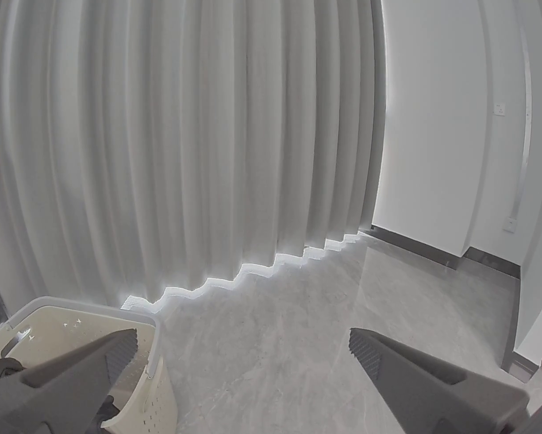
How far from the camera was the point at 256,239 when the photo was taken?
1201 mm

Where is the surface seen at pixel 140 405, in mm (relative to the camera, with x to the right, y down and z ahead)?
(-195, 298, 259)

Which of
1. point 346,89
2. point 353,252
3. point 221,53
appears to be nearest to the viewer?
point 221,53

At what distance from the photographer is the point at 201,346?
0.744m

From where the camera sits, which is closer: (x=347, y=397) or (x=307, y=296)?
(x=347, y=397)

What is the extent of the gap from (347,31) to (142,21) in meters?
1.159

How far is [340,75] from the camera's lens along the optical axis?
1.192 metres

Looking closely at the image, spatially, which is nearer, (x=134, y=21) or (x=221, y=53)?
(x=134, y=21)

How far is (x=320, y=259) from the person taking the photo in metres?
1.423

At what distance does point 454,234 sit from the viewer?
4.235ft

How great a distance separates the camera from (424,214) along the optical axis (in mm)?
1446

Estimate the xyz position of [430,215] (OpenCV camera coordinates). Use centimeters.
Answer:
(108.3, -0.9, 141.5)

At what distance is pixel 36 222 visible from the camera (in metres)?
0.553

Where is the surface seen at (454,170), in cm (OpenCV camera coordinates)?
(115.2, -28.4, 123.0)

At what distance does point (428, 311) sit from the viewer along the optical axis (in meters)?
0.948

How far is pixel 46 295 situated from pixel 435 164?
220.1 centimetres

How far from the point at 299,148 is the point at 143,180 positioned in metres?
0.769

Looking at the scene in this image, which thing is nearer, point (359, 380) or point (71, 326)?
point (71, 326)

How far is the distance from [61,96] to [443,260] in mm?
2153

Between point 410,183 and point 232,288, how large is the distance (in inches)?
53.81

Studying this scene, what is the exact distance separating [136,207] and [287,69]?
0.931m

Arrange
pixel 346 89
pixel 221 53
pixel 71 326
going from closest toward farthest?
pixel 71 326
pixel 221 53
pixel 346 89

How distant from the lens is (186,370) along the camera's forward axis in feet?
2.095
